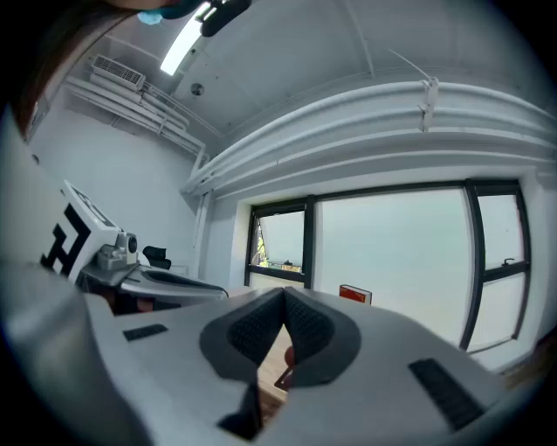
The z-distance from the camera to the spot at <243, 263> is 1.71 meters.
Along the camera's viewing axis, the spot at <239, 284> is 1.63 meters out.
The actual distance between the spot at <287, 188> and the spot at <402, 270> is close to 1.32 meters.
Of the spot at <326, 104> and the spot at <402, 270>, the more distant from the viewpoint is the spot at <402, 270>.
In this image, the depth of the spot at <287, 188> is roughly 1.30 meters.
Measured from the camera, the spot at <237, 171> is 1.36 meters away.
Looking through the camera, the spot at <326, 235> is about 1.33 meters away.
